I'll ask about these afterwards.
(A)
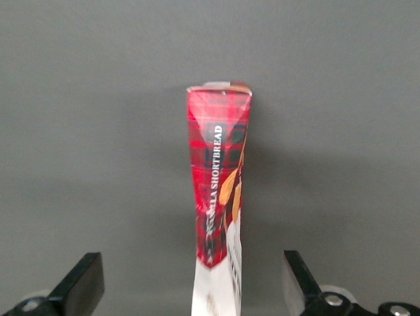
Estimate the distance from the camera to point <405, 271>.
approx. 330 mm
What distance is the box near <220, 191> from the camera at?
approx. 204 mm
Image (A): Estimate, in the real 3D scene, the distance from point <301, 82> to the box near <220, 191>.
approx. 144 mm
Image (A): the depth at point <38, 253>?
approx. 343 mm
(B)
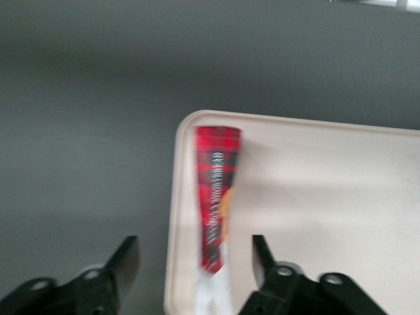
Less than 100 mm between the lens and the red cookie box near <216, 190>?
no
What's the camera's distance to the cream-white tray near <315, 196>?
approx. 323 mm
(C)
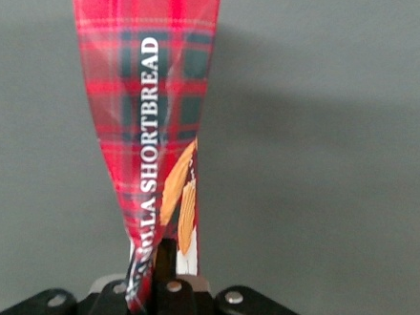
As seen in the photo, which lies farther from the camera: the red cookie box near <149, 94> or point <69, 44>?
point <69, 44>
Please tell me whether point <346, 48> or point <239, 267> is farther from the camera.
point <239, 267>
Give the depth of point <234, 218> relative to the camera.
approx. 283 mm
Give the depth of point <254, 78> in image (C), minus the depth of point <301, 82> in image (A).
-37 mm
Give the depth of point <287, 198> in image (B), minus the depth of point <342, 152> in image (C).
53 mm
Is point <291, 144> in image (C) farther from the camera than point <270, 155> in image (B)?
no
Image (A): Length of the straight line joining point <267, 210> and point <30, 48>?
approx. 277 mm
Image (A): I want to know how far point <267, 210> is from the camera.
approx. 317 mm
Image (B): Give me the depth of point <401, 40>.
approx. 328 mm
